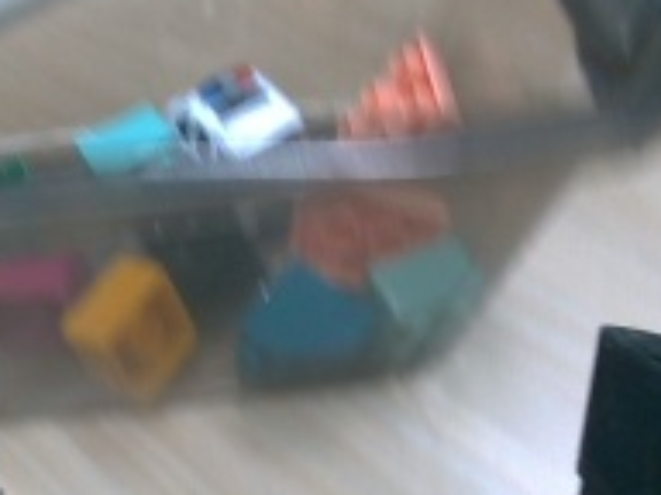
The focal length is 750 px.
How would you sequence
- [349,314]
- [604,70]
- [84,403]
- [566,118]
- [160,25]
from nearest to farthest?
1. [566,118]
2. [604,70]
3. [349,314]
4. [84,403]
5. [160,25]

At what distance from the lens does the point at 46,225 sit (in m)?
0.13

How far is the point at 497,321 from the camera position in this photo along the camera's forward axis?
0.884 ft

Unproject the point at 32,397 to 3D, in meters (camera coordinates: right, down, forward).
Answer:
(-0.090, 0.045, 0.214)

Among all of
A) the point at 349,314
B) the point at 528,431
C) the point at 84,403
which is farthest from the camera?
the point at 528,431

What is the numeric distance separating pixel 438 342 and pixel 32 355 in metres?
0.12

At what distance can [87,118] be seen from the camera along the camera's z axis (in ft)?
1.03

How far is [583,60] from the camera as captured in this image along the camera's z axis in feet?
0.62

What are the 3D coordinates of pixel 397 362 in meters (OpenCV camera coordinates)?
(0.021, 0.037, 0.243)

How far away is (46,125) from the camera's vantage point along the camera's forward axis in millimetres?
309

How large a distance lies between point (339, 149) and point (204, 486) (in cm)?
13.3

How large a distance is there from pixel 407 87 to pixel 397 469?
123 millimetres

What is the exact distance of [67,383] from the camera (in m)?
0.21

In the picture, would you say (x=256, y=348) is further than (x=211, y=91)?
No

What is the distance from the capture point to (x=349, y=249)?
0.565ft

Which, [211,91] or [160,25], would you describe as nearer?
[211,91]

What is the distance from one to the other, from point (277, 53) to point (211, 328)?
18.7 cm

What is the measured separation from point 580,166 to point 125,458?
0.521 ft

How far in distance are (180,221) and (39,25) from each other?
0.25m

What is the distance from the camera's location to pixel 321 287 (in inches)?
7.34

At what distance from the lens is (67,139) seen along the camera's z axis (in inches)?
12.01

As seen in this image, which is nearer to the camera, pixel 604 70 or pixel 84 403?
pixel 604 70

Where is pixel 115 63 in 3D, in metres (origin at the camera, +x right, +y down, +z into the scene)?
(-0.098, -0.083, 0.335)
